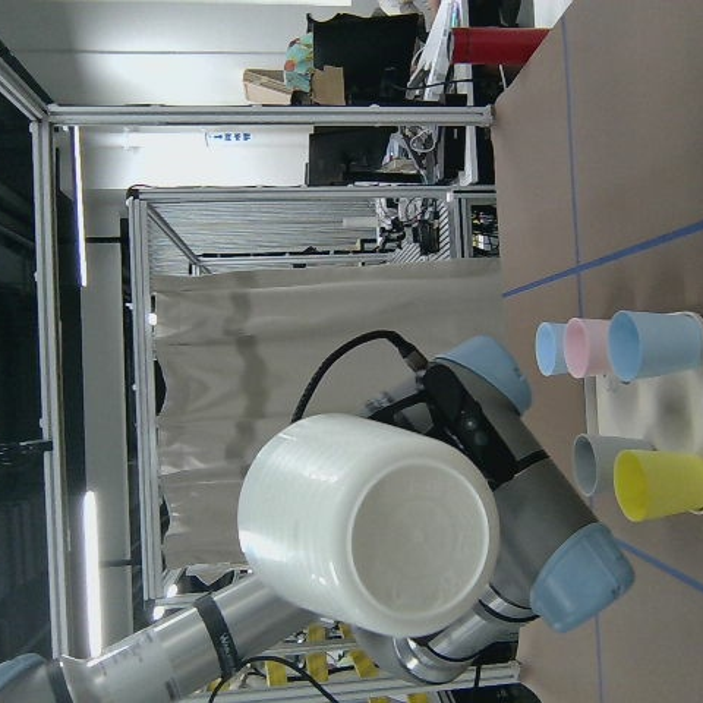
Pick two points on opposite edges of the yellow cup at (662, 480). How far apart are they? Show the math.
True size ≈ 6.6 cm
Endpoints: (662, 451), (662, 516)
Apparent size = 516 − 451 = 65 px
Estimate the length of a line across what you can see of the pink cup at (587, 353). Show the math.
True size ≈ 6.8 cm
Endpoints: (586, 319), (588, 375)
Apparent size = √((588 − 586)² + (375 − 319)²) = 56 px
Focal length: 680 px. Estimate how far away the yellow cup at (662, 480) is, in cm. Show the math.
Distance from the camera = focal length × true size / apparent size = 680 × 6.6 / 65 = 69.0 cm
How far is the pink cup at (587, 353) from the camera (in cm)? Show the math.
Distance from the camera = focal length × true size / apparent size = 680 × 6.8 / 56 = 82.6 cm
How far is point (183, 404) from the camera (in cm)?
195.4
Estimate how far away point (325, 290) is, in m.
1.984
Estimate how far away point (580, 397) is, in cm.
106.0
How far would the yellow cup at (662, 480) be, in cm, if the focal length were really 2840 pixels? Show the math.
Distance from the camera = focal length × true size / apparent size = 2840 × 6.6 / 65 = 288.4 cm
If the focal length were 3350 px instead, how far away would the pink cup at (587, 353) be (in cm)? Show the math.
Distance from the camera = focal length × true size / apparent size = 3350 × 6.8 / 56 = 406.8 cm
